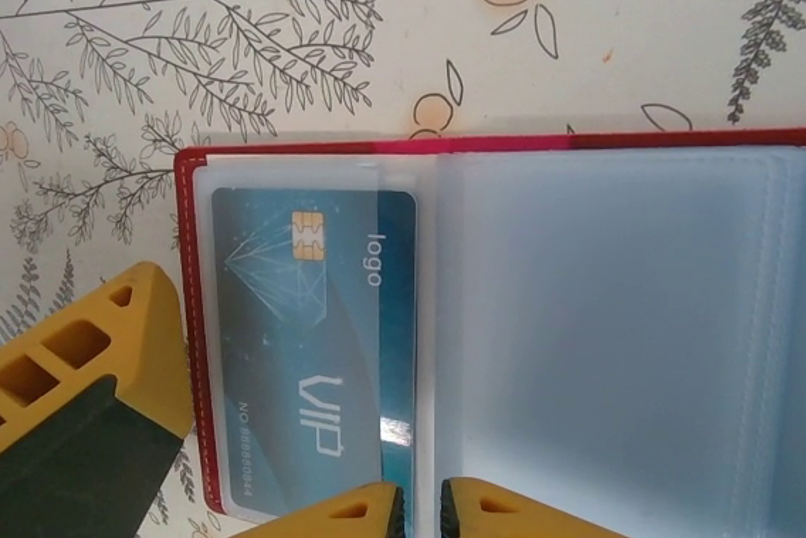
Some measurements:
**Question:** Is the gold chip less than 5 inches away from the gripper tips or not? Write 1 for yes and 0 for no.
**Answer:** 1

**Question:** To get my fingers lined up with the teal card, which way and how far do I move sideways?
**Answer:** Probably 1 inch to the left.

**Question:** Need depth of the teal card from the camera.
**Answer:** 5 inches, roughly.

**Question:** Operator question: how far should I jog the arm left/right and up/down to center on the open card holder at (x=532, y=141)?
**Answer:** Shift it 1 inch to the right and 2 inches up.

